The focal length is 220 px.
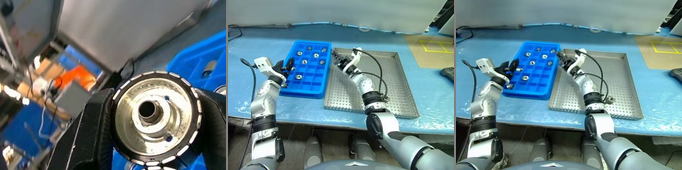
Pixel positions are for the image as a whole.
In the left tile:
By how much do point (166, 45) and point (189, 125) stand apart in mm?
723

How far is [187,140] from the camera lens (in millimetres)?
77

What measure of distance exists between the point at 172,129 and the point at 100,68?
127.3cm

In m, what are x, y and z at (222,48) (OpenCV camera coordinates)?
(0.154, -0.051, 0.297)

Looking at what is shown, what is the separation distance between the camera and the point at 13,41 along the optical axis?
0.770 m

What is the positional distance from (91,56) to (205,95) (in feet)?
4.065

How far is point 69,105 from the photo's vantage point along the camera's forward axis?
0.906 metres

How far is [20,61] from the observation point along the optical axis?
3.415 feet

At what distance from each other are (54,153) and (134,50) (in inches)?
37.37

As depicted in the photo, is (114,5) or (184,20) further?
(114,5)

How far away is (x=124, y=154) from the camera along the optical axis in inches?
3.32

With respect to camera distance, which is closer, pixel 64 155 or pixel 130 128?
pixel 64 155

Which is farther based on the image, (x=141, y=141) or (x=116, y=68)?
(x=116, y=68)

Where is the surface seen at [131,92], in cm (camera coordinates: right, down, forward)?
(0.8, 0.3, 9.5)

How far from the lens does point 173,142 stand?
3.14 inches

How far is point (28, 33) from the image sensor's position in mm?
878

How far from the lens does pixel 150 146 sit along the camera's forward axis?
0.082 meters
